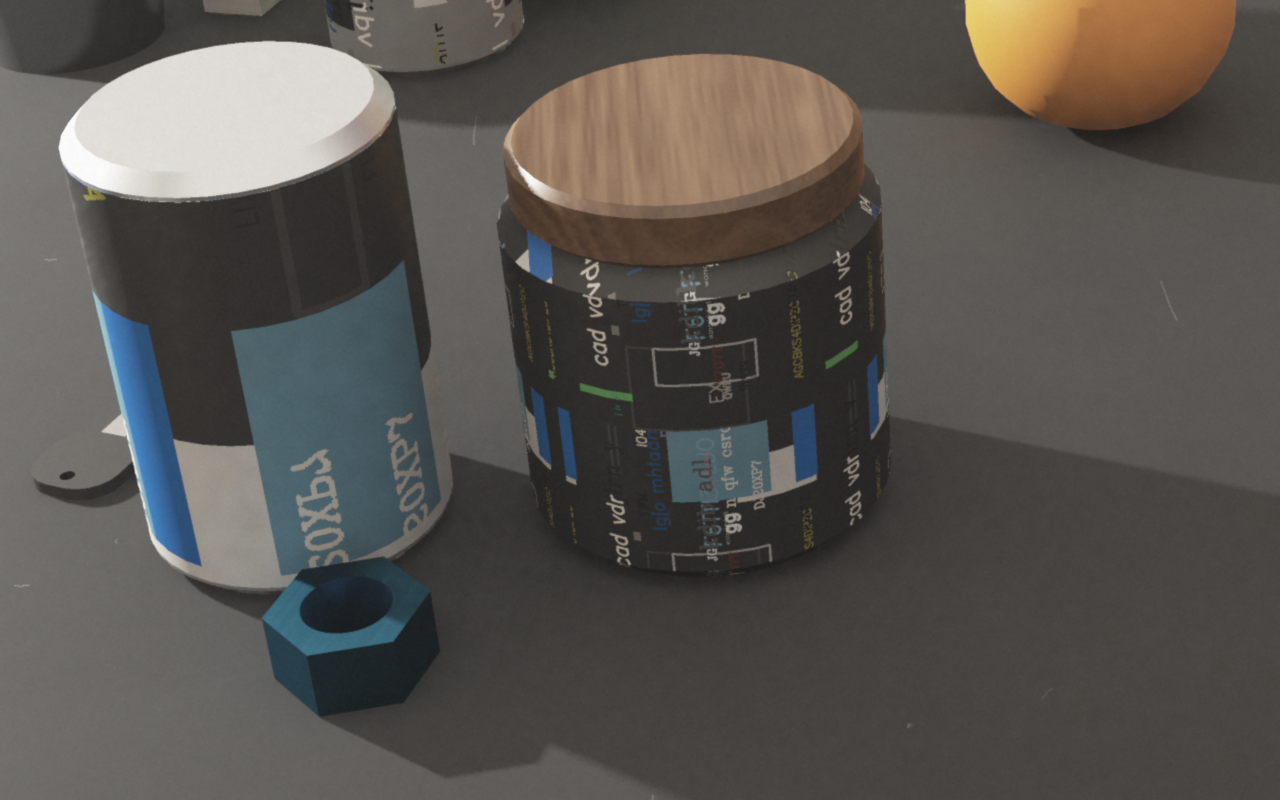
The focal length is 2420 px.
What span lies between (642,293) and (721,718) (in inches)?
3.59

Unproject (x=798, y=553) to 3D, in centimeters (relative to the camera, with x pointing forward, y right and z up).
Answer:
(55.0, 3.6, -3.5)

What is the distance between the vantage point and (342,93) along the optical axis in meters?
0.532

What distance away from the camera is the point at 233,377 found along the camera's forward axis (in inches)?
20.75

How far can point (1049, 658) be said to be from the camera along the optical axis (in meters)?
0.519

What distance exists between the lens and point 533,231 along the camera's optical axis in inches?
20.66

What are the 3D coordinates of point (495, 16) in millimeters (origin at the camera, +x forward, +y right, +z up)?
(803, -48, 127)

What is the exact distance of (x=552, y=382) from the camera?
53.7 centimetres

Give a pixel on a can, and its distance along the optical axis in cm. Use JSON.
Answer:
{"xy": [262, 309], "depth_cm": 51.9}

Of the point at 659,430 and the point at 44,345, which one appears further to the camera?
the point at 44,345

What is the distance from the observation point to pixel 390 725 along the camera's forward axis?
20.44 inches

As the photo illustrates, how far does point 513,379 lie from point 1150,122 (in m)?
0.224

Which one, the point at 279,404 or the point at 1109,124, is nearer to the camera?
the point at 279,404

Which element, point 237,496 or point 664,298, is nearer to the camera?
point 664,298

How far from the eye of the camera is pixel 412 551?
0.573 m

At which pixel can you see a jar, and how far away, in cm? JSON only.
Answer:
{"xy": [697, 312], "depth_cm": 51.1}

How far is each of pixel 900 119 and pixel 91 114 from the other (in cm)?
29.4

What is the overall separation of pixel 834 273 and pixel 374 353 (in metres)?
0.104

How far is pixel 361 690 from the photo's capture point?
521 mm
